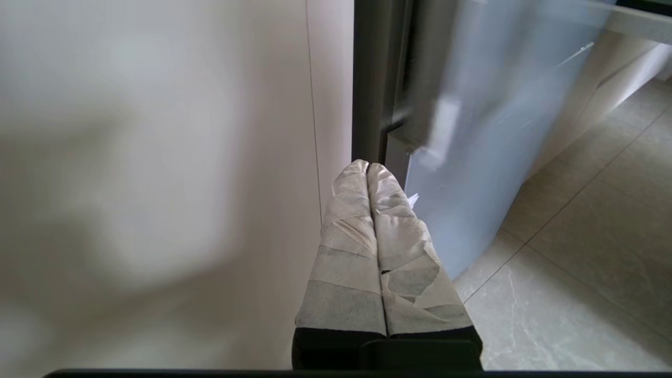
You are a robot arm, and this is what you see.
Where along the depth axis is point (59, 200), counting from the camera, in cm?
30.9
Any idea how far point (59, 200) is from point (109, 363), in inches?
10.3
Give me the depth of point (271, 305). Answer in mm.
662
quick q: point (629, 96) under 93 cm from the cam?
no
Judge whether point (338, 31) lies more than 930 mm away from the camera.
no
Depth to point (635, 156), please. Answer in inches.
67.1
